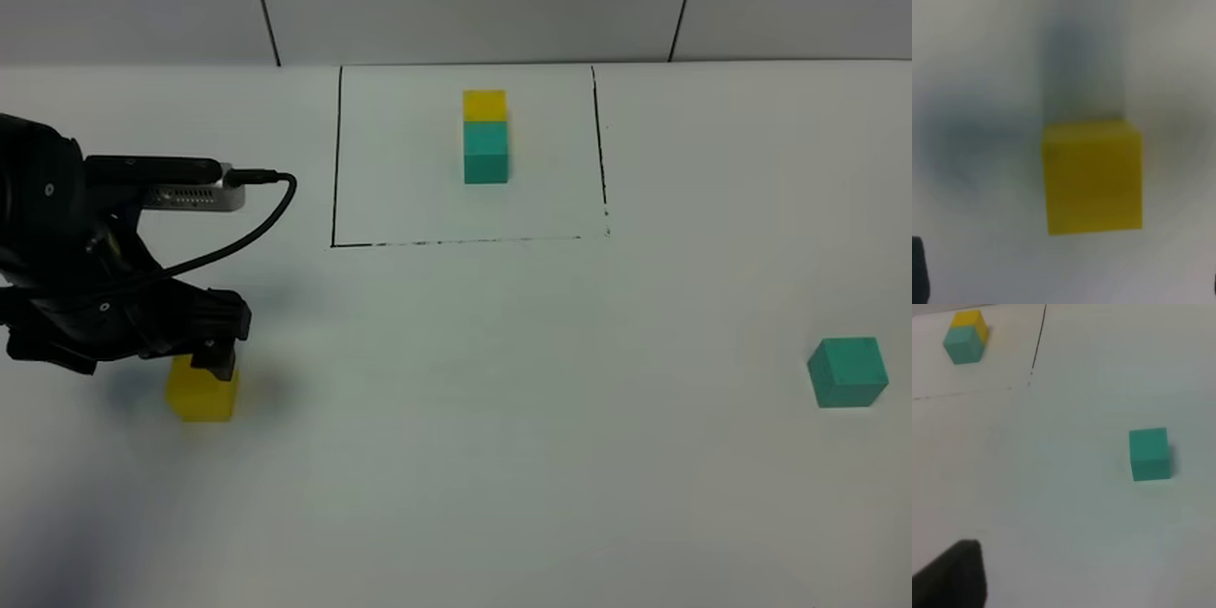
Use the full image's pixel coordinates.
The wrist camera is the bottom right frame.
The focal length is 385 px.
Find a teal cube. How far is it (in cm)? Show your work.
Pixel: (1151, 453)
Edges: (1148, 429), (1152, 480)
Apparent size = sqrt((1152 - 1148)^2 + (480 - 429)^2) = 51 px
Physical size: about 5.5 cm
Distance from the camera = focal length * physical size / apparent size = 385 * 5.5 / 51 = 41.5 cm
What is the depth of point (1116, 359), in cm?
54.9
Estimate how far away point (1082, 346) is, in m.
0.577
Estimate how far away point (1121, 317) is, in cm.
60.7
